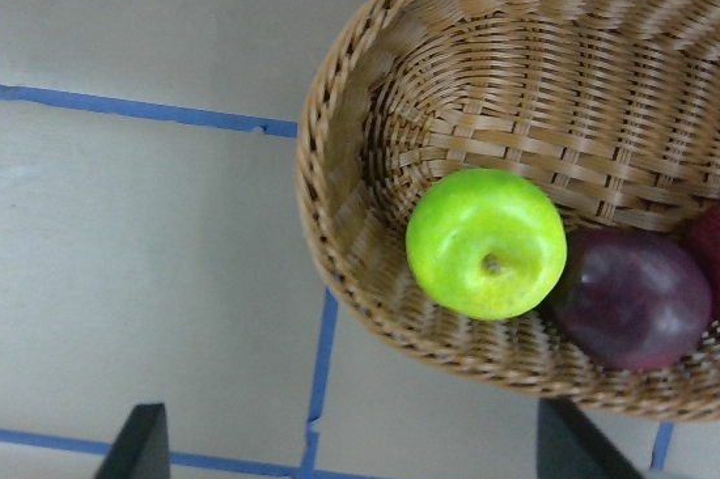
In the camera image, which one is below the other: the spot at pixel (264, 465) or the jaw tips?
the spot at pixel (264, 465)
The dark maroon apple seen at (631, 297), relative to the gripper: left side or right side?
right
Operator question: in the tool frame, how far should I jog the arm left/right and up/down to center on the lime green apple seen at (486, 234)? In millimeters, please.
right by 81 mm / up by 21 mm
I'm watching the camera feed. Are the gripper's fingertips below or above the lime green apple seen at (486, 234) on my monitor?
below
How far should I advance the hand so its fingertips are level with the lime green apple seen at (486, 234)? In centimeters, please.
approximately 16 cm
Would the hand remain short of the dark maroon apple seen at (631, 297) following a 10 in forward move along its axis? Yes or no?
no
